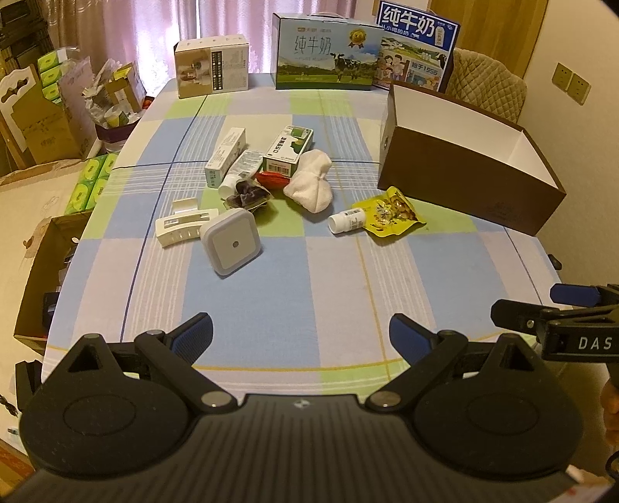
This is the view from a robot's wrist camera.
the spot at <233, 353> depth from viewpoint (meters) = 0.28
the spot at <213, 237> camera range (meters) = 0.30
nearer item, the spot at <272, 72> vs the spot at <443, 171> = spot at <443, 171>
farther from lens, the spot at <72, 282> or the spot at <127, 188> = spot at <127, 188>
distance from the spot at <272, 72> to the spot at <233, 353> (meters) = 0.72
